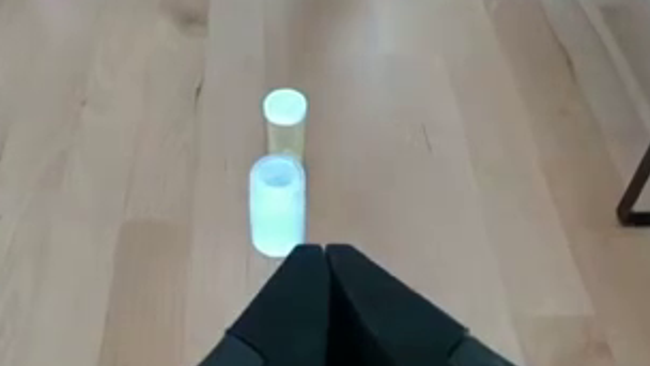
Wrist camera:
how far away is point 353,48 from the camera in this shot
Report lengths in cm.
56.1

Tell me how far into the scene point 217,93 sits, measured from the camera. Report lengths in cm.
52.3

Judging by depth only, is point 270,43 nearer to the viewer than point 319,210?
No

